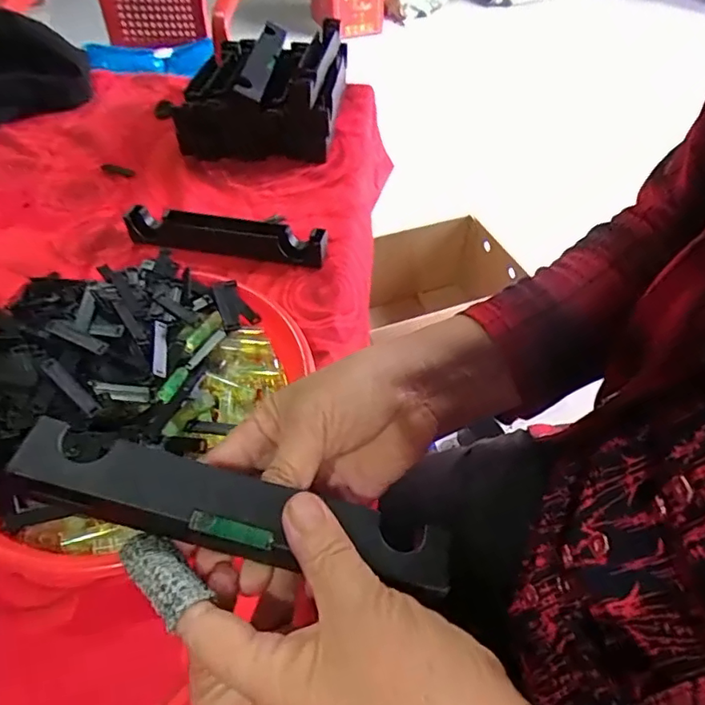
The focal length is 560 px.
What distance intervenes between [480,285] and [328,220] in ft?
2.606

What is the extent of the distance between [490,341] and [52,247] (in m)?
0.449

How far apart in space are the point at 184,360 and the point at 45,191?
31.9cm

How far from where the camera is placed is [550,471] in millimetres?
424

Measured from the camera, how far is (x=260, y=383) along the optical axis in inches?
16.90

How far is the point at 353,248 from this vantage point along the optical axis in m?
0.565

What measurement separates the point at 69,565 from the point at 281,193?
42.3 centimetres

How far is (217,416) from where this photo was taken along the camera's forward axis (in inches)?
16.10

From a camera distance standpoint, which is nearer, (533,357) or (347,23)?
(533,357)

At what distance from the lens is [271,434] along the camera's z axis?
0.294 meters

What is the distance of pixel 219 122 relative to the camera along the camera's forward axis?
2.061 ft

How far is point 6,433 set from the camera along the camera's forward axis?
34.9 centimetres

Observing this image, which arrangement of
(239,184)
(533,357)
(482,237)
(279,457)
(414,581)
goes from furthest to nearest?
(482,237) → (239,184) → (533,357) → (279,457) → (414,581)

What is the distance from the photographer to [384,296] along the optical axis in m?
1.232

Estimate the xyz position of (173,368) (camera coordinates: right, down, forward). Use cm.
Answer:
(-13.3, 1.2, 41.8)

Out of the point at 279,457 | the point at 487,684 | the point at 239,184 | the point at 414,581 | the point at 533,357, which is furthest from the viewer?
the point at 239,184

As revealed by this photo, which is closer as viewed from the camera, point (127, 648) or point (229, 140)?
point (127, 648)

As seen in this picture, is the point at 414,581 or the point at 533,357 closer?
the point at 414,581

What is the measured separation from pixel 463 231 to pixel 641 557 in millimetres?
991

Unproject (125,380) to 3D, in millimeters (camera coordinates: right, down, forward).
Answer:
(-158, 19, 390)

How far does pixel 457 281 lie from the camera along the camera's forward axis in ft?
4.189

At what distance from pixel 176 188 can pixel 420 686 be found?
1.762 ft

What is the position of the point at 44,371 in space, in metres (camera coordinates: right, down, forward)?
(-0.199, 0.012, 0.363)
